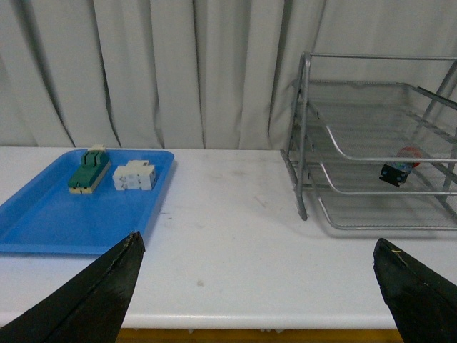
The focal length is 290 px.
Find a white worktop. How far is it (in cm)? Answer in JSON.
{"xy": [228, 236], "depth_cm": 48.5}
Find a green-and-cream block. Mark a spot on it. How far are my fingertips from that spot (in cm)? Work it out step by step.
Where the fingertips would meet: at (253, 235), depth ≈ 10.2 cm
Green-and-cream block: at (88, 170), depth ≈ 60.7 cm
Ahead = object depth − fingertip depth = 60.7 − 10.2 = 50.5 cm
Right of the fingertips ≈ -30.7 cm
Down from the fingertips ≈ -3.2 cm
Straight-line distance = √(ahead² + right² + down²) = √(50.5² + (-30.7)² + (-3.2)²) = 59.2 cm
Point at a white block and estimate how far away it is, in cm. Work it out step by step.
Location: (134, 176)
Opposite edges: (113, 175), (155, 175)
Span in the image = 155 − 113 = 42 px
Actual span ≈ 8.4 cm
Distance = focal length × actual span ÷ span in the image = 290 × 8.4 ÷ 42 = 58.0 cm
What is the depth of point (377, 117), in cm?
68.2
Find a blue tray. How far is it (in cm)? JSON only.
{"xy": [43, 214], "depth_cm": 52.9}
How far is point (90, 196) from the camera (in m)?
0.578
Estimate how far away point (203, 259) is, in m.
0.440
